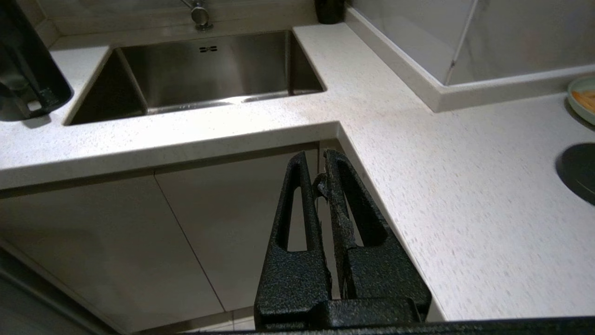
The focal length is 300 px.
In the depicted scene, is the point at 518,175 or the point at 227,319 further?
the point at 227,319

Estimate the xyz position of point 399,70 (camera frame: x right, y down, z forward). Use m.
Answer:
(0.220, -0.211, 0.645)

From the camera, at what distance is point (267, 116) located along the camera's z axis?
0.552 m

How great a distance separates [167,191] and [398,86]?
51.6 cm

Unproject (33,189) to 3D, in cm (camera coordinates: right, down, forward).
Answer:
(-46.0, 3.6, 51.8)

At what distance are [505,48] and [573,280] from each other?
0.380 m

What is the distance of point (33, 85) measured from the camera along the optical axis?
539 millimetres

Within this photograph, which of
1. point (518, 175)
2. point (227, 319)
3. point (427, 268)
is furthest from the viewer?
point (227, 319)

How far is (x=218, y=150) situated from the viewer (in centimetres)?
52.8

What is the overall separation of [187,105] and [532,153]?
2.985 ft

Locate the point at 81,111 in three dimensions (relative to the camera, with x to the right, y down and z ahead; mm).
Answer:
(-450, -119, 619)

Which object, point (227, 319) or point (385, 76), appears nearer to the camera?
point (385, 76)

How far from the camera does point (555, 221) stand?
0.375 metres

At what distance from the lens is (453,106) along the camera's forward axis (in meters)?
0.549

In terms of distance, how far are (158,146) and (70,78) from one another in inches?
14.95

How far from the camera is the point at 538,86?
56.6 cm

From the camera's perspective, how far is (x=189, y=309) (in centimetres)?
95.9

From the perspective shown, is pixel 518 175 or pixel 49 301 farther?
pixel 49 301

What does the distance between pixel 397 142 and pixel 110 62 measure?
2.496 ft

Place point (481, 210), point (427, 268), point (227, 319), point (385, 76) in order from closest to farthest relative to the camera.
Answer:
1. point (427, 268)
2. point (481, 210)
3. point (385, 76)
4. point (227, 319)

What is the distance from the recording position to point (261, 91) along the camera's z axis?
1010 mm

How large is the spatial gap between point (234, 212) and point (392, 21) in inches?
21.91

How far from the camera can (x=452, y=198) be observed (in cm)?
40.5
